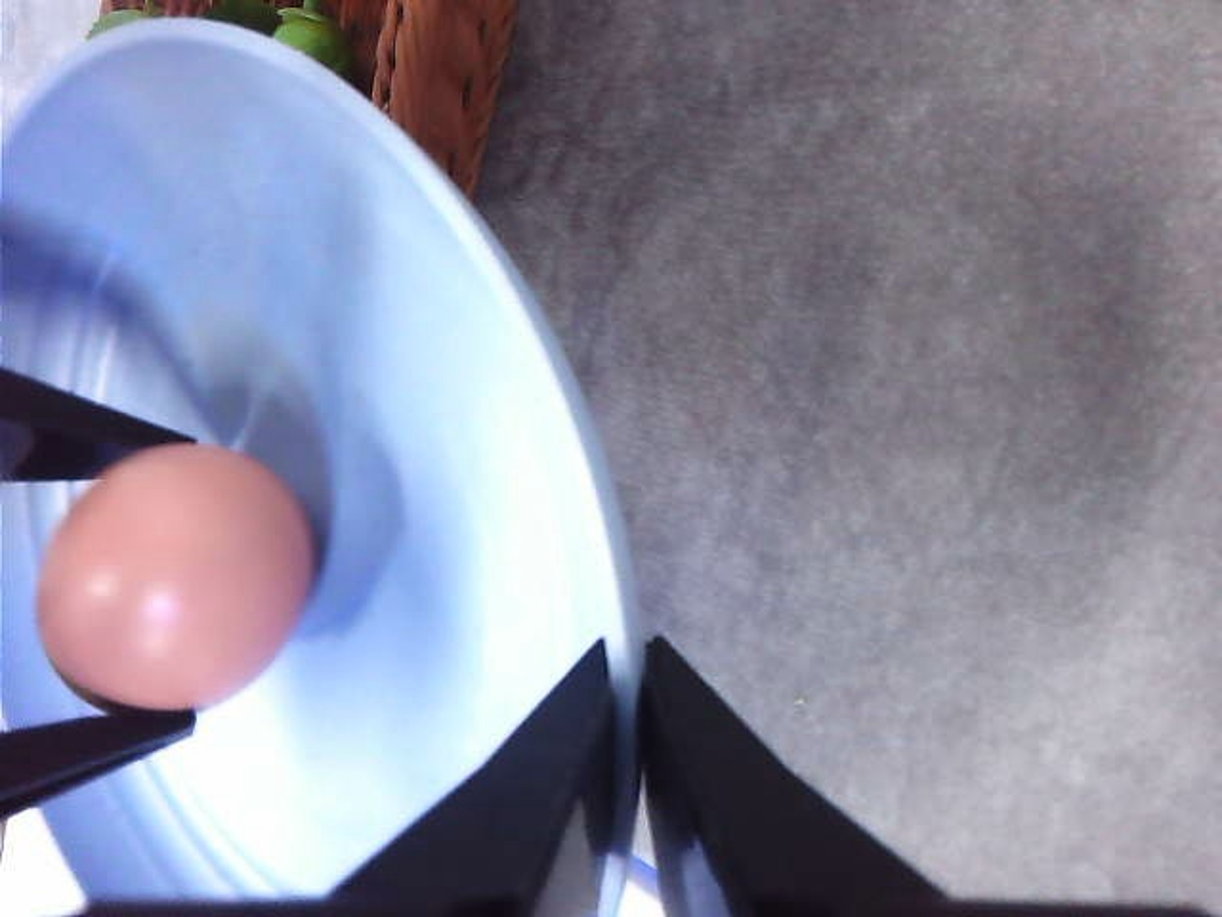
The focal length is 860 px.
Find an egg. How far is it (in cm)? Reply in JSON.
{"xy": [176, 577], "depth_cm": 15.4}
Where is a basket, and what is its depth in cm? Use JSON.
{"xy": [430, 56], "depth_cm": 24.2}
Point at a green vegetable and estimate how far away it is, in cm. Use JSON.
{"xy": [308, 29], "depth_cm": 29.8}
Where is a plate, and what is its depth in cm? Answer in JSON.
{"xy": [243, 266], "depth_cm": 16.7}
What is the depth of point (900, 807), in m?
0.211
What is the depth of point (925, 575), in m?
0.208
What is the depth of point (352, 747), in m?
0.174
